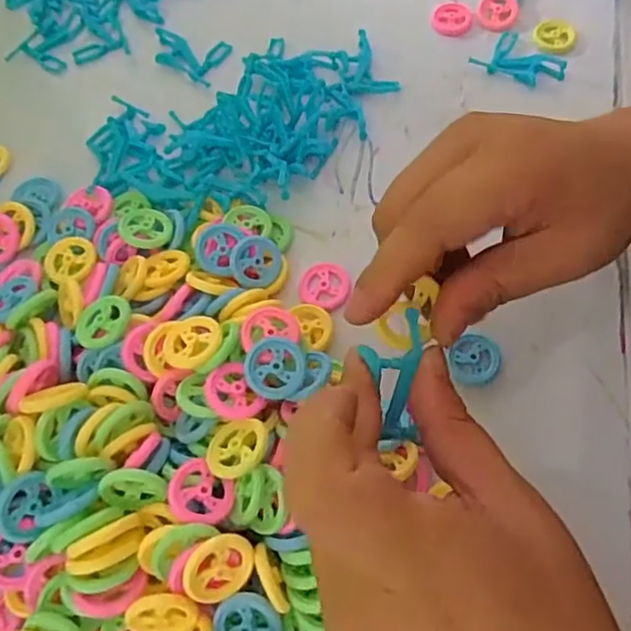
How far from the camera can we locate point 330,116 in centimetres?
38.2

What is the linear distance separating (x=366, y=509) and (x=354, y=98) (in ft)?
1.01

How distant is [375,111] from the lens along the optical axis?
38.5 centimetres

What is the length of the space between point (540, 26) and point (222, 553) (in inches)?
15.49

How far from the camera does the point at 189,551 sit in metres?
0.27

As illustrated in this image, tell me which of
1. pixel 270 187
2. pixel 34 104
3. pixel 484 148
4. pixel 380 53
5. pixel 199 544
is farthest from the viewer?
pixel 34 104

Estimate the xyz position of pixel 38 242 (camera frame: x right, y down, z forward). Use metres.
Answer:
(-0.169, -0.046, 0.373)

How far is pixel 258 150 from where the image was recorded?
37.3cm

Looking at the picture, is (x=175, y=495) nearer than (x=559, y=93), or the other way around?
(x=175, y=495)

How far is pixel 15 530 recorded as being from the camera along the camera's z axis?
28.7 centimetres

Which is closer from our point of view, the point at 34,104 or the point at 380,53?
the point at 380,53

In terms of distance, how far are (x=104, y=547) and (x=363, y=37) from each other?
1.138ft

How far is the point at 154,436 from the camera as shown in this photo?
298mm

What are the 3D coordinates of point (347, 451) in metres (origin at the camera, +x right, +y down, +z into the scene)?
(0.009, 0.036, 0.161)

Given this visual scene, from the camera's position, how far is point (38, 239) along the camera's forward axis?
374 millimetres

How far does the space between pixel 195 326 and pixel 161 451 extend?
6.2 cm

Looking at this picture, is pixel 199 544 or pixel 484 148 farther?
pixel 199 544

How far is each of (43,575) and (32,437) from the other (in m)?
0.06

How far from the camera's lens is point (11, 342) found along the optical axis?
1.111 ft

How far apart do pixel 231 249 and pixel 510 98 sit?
221 millimetres

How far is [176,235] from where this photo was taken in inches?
14.02

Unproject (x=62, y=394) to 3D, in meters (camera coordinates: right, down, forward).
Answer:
(-0.123, 0.037, 0.304)

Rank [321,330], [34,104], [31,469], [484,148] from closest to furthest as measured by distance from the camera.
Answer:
[484,148] → [31,469] → [321,330] → [34,104]
